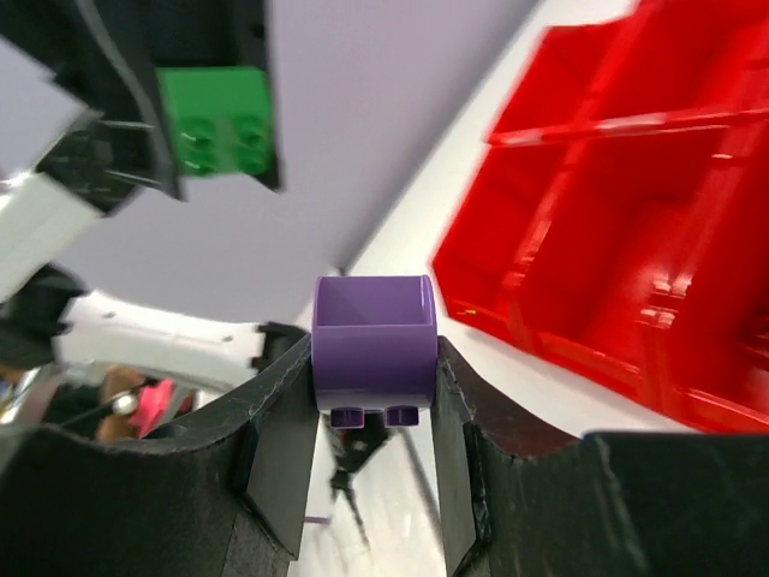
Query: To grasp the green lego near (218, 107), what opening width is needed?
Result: Roughly 37 millimetres
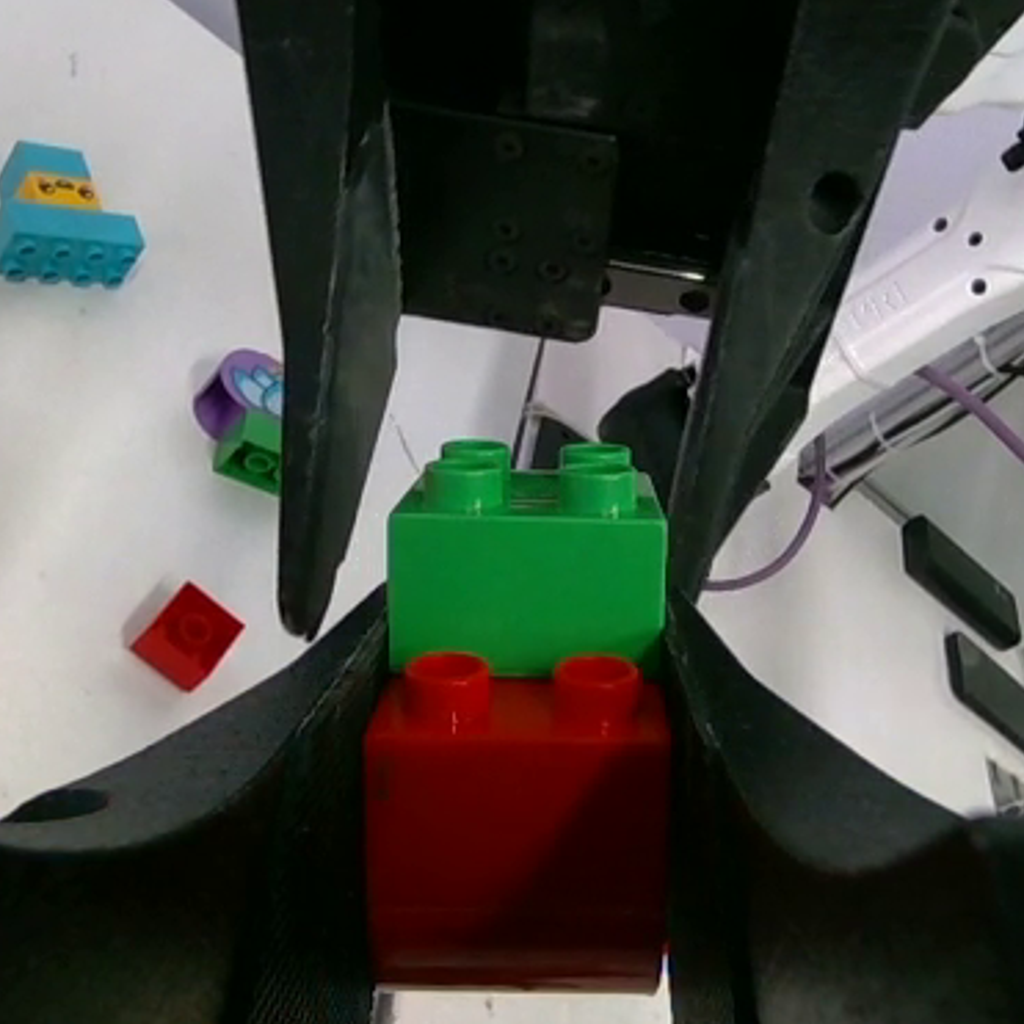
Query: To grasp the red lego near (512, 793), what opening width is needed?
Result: Roughly 30 millimetres
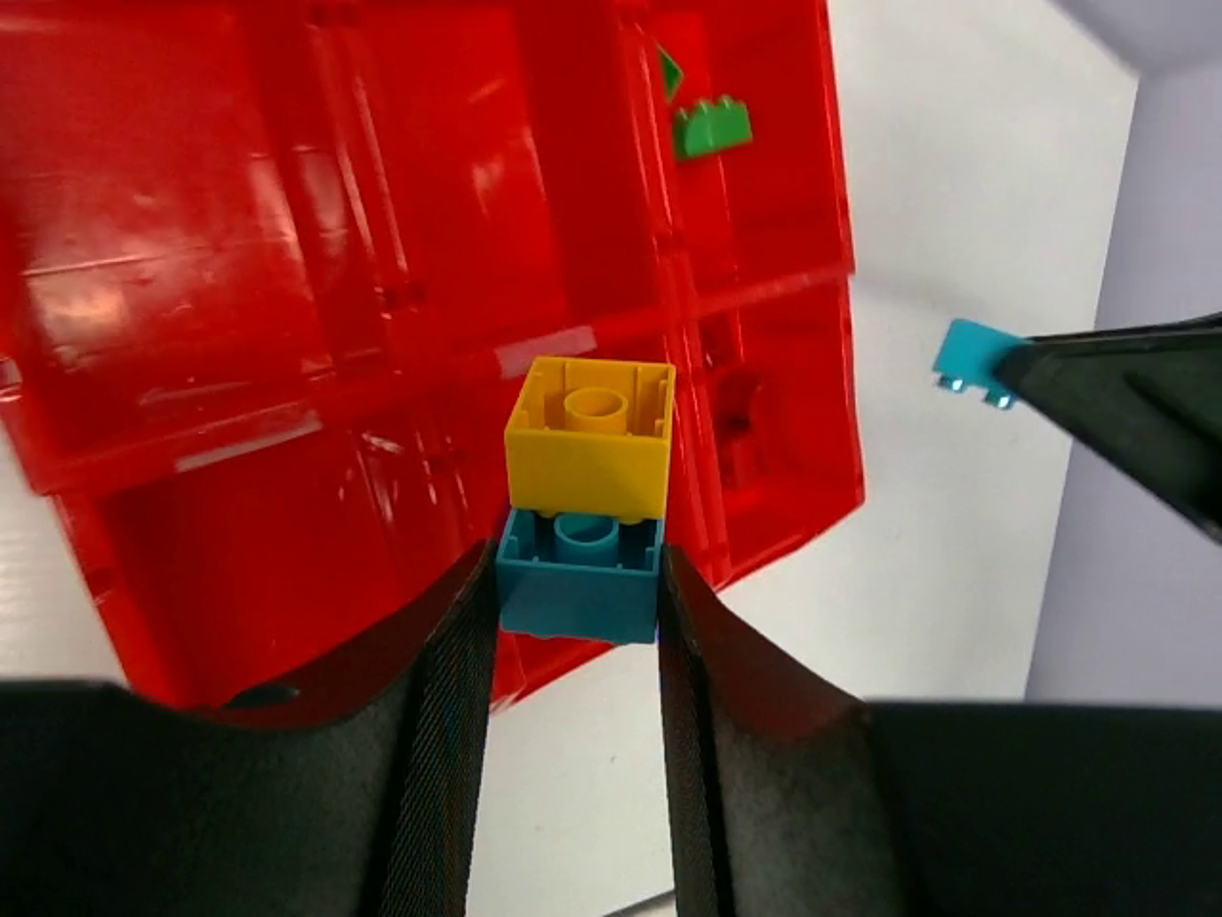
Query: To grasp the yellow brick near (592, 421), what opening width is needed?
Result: Roughly 30 millimetres
